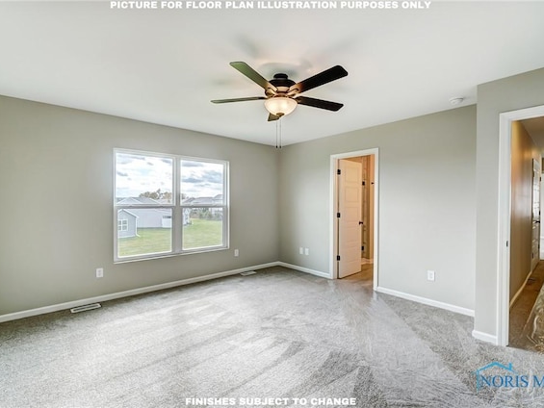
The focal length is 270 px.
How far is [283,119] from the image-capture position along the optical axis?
12.6ft

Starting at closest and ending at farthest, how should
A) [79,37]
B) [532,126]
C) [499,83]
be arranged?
[79,37] < [499,83] < [532,126]

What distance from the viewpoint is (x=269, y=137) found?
4.85m

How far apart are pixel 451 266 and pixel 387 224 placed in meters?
0.95

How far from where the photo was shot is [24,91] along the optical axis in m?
2.89

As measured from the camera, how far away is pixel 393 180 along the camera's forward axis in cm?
400

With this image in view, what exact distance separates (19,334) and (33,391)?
1.16 meters

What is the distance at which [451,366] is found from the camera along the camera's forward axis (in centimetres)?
220

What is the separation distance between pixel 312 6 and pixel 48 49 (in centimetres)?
202

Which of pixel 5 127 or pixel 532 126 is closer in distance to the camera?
pixel 5 127

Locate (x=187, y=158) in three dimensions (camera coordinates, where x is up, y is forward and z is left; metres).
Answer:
(0.75, 4.45, 1.39)

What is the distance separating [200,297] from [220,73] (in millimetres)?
2845

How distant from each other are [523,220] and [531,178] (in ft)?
3.61

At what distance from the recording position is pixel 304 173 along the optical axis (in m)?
5.25

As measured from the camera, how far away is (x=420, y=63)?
2.28 metres

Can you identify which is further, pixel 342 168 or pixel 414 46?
pixel 342 168

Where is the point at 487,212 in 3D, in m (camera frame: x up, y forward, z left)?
(-0.08, 2.60, -2.05)

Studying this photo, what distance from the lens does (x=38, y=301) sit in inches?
125

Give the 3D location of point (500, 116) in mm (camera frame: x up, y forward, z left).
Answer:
(801, 2513, -2098)

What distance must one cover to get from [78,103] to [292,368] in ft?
12.1

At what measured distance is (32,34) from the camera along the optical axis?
6.24ft

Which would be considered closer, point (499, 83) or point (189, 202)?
point (499, 83)

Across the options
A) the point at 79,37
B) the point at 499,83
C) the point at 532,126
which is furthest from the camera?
the point at 532,126
